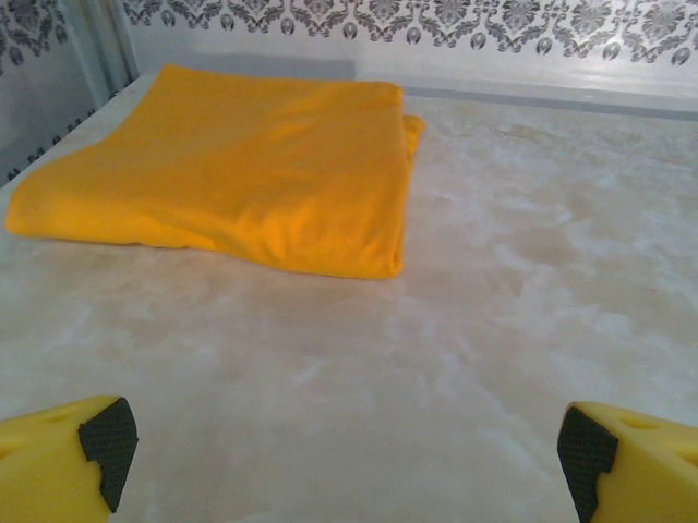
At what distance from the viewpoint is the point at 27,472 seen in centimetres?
6.5

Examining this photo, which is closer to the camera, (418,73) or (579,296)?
(579,296)

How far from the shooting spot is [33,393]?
7.03 inches

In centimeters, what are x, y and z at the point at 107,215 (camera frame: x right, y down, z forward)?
(-12.0, -2.6, 21.9)

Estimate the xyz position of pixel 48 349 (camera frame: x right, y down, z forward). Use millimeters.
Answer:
(-134, 38, 194)

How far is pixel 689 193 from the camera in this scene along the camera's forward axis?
0.980ft

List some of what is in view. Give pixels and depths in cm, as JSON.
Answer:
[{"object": "bench", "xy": [513, 327], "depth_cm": 21.0}, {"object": "orange t-shirt", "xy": [251, 174], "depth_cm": 23.6}]

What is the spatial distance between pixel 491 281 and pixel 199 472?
0.551 feet

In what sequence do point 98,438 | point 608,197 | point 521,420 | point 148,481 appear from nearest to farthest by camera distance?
point 98,438, point 148,481, point 521,420, point 608,197

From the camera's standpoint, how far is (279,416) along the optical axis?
0.573 feet

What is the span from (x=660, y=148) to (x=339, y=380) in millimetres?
335

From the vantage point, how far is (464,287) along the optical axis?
229 millimetres

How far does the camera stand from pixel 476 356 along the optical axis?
198mm

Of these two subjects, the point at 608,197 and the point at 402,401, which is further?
the point at 608,197

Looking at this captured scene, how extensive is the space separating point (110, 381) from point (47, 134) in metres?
0.290

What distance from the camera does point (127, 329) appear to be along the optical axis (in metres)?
0.203

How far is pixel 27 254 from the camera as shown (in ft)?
0.781

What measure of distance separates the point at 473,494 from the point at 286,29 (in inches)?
16.11
